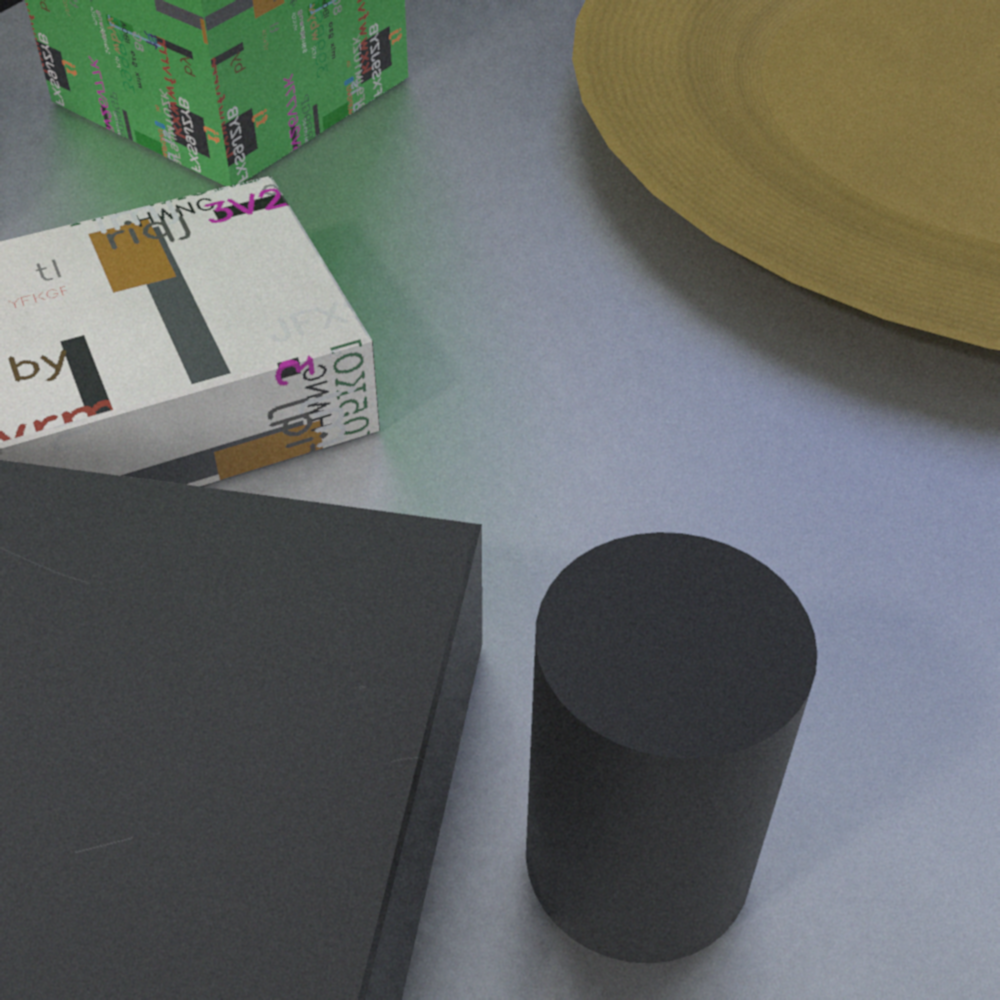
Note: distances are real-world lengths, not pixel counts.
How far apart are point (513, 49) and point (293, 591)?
9.76 inches

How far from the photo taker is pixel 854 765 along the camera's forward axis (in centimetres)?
23.6

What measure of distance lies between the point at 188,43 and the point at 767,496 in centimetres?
18.0

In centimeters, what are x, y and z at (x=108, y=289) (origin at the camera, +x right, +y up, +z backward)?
(-8.3, 4.5, -28.3)

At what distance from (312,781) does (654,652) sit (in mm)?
54

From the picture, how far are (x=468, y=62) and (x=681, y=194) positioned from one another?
4.16 inches

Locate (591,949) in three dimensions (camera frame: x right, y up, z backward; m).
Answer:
(0.015, -0.072, -0.212)

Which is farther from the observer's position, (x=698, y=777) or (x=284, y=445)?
(x=284, y=445)

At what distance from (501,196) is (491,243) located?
0.069 ft

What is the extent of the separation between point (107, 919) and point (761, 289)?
0.219 m

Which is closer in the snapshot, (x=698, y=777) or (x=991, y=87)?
(x=698, y=777)

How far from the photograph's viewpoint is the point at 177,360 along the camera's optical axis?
0.267 metres

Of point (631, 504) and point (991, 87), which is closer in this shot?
point (631, 504)

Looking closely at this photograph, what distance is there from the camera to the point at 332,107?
1.222ft

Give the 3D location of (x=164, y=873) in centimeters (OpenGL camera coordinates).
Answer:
(-4.6, -5.1, -18.2)

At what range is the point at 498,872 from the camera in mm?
221

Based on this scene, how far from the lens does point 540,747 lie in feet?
0.616

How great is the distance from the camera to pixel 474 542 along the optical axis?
22.4 centimetres

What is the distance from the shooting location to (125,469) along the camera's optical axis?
26.8cm

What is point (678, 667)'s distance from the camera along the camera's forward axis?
0.578ft

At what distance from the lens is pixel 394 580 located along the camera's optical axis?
218 mm

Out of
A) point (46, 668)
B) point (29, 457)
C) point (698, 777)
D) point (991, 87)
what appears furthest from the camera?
point (991, 87)

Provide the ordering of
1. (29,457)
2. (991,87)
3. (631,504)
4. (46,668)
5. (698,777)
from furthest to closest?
(991,87) > (631,504) > (29,457) > (46,668) > (698,777)
